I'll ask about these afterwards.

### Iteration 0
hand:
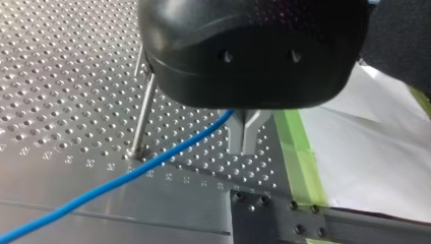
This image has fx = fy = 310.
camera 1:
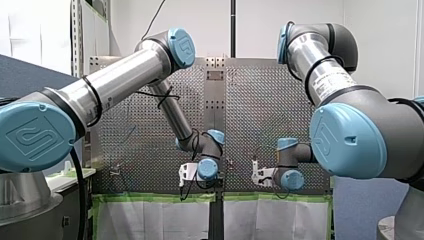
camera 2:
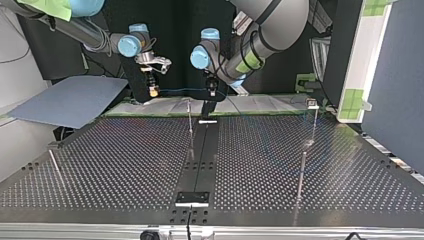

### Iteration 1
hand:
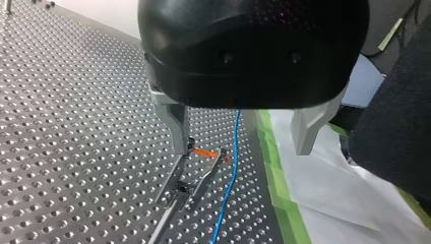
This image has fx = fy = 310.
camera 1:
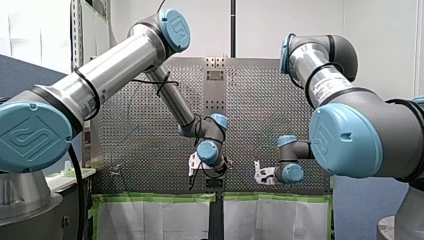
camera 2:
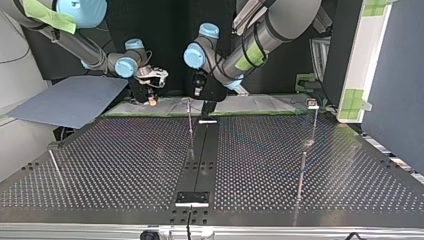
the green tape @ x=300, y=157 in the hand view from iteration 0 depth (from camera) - 433 millimeters.
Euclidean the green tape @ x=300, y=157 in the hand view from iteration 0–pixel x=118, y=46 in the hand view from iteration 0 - 306 millimeters.
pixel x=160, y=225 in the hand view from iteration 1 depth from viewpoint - 253 millimeters.
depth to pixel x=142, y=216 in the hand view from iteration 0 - 293 millimeters.
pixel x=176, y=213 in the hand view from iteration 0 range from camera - 308 millimeters.
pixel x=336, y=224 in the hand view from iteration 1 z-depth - 521 millimeters.
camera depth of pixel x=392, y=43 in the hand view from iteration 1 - 1173 millimeters.
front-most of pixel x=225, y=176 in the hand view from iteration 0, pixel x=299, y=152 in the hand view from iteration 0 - Pixel x=225, y=176 in the hand view from iteration 0.
